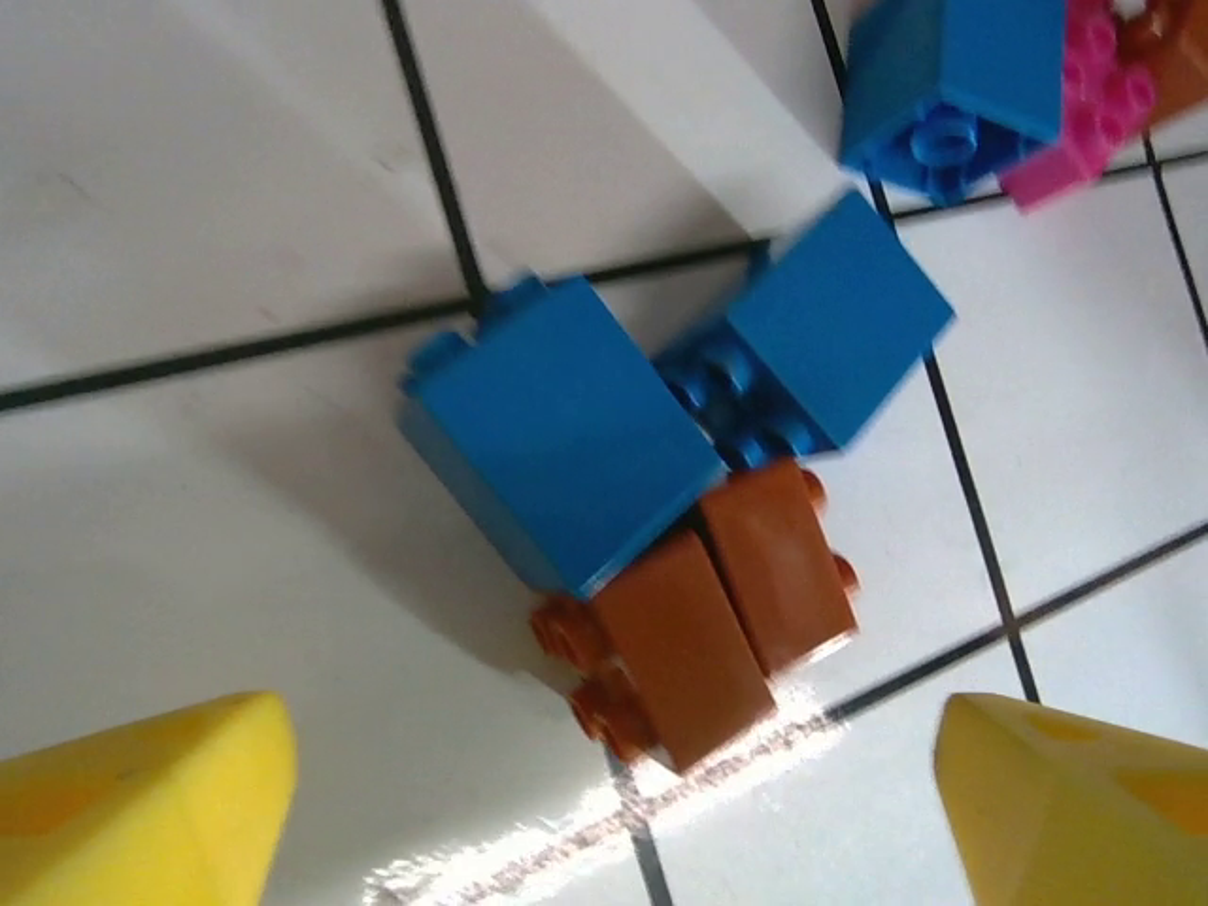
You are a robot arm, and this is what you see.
Q: Of the pink brick at (1108, 95) and the blue brick at (799, 357), how many sit further right in the photo than the blue brick at (799, 357): none or one? Return JSON.
A: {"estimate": "one"}
Q: If each half of the frame held a separate inventory, which half's inventory, right or left, would be missing the blue brick at (799, 357)? Return JSON.
A: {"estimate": "left"}
Q: If y counts upward from the bottom of the image, does max(y of the blue lego at (954, 80), y of the orange-brown brick at (789, 586)) equal the y of the blue lego at (954, 80)? Return JSON.
A: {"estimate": "yes"}
Q: If the blue lego at (954, 80) gets towed away from the middle of the image, which side goes first, left or right? Return JSON.
A: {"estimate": "right"}
Q: If tape were laid horizontally from the left edge of the picture, which would it reach only using more tape, the orange-brown brick at (789, 586) or the pink brick at (1108, 95)? Return JSON.
A: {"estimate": "the pink brick"}
